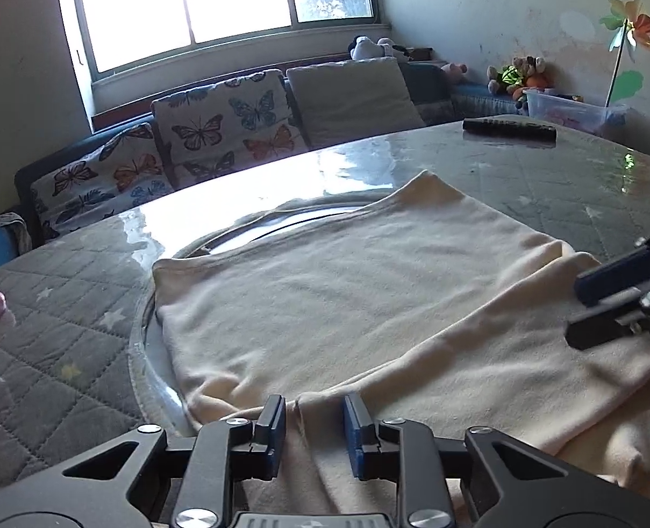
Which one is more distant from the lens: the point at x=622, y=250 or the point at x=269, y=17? the point at x=269, y=17
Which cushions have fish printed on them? None; the prints are butterflies.
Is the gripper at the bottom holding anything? Nothing clearly held; its jaws are open over the cream fabric.
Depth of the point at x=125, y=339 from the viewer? 259 millimeters
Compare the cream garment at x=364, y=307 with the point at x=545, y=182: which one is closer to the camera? the cream garment at x=364, y=307
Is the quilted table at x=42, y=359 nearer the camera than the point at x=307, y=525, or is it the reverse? the point at x=307, y=525
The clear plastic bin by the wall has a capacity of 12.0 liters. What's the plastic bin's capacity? The plastic bin's capacity is 12.0 liters.
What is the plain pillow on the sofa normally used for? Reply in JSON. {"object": "plain pillow", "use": "resting or leaning against for comfort"}
